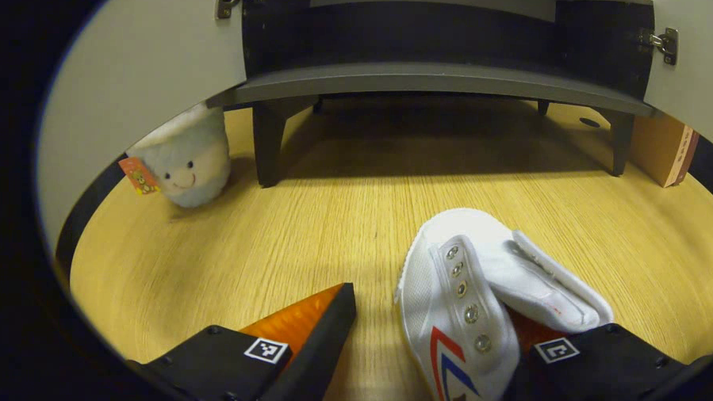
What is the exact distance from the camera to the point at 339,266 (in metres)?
0.192

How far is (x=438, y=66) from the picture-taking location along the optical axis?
0.598 ft

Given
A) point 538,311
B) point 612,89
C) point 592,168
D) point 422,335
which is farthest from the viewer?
point 592,168

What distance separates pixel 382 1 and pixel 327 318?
1.554ft

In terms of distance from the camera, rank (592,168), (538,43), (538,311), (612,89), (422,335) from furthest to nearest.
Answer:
1. (538,43)
2. (592,168)
3. (612,89)
4. (422,335)
5. (538,311)

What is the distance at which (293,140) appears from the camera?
0.373m

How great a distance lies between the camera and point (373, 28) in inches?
13.19

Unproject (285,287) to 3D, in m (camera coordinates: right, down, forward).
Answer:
(-0.058, 0.075, 0.181)

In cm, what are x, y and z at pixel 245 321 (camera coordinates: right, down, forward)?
(-8.8, 10.2, 15.8)

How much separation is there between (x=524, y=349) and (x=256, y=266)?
197mm

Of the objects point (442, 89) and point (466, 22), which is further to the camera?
point (466, 22)

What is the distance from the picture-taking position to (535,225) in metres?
0.186

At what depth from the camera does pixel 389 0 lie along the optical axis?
0.293 metres

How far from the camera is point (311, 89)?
174mm

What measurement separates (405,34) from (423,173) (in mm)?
291

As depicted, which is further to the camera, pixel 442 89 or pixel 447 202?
pixel 447 202

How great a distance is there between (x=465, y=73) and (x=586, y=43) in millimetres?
312

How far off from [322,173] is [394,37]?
29.4cm

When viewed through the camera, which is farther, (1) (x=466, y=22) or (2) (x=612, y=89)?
(1) (x=466, y=22)

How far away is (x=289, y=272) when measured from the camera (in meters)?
0.192

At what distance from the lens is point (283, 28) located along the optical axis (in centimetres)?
25.3

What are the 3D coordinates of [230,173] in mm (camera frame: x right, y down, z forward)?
(-176, -36, 318)

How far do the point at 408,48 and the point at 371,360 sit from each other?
0.469 meters
